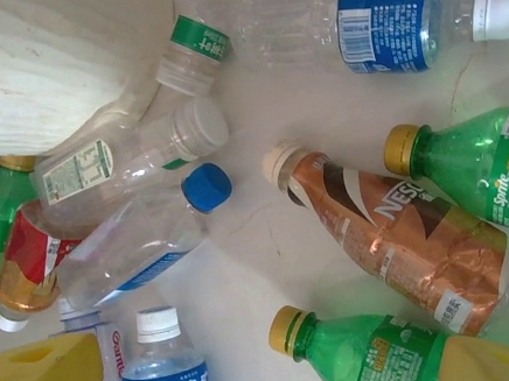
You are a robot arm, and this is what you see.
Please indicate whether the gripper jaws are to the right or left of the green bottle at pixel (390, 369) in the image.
Left
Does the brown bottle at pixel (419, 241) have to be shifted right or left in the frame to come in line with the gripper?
Left
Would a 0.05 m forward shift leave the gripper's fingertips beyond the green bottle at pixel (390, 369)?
Nope
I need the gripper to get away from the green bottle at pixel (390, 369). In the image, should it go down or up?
Up
